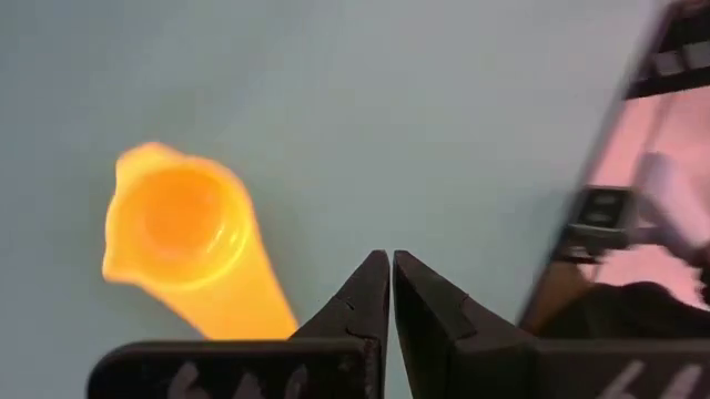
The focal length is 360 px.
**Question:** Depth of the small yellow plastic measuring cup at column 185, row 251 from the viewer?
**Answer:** I'd estimate 0.158 meters.

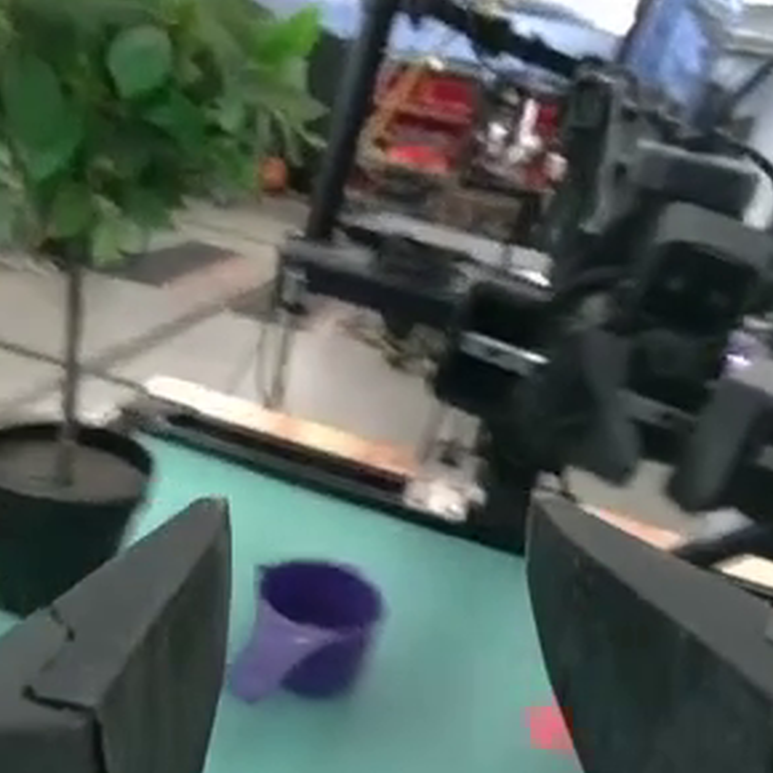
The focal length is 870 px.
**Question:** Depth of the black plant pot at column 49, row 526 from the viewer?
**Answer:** I'd estimate 0.511 meters.

